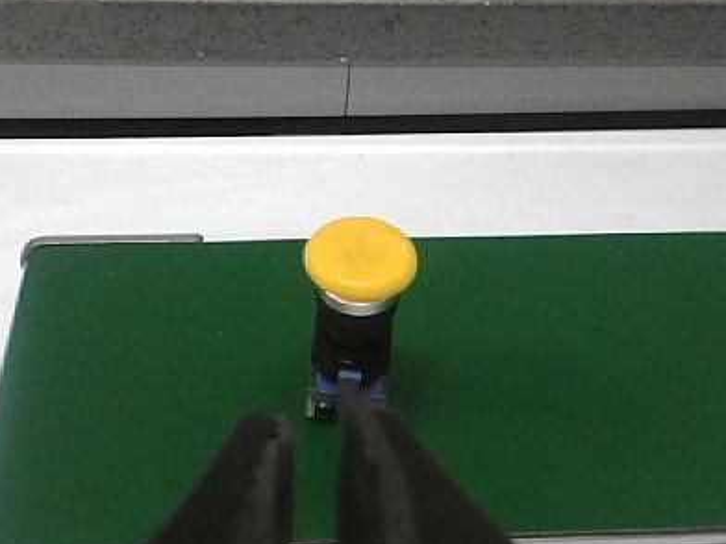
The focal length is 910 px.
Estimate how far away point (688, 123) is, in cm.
60.9
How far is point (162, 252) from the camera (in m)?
0.405
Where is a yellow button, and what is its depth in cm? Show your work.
Pixel: (358, 256)
Edge pixels: (304, 259), (415, 259)
Apparent size = 415 − 304 = 111 px
Actual size ≈ 3.6 cm
Distance = focal length × actual size / apparent size = 910 × 3.6 / 111 = 29.5 cm
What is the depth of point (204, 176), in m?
0.551
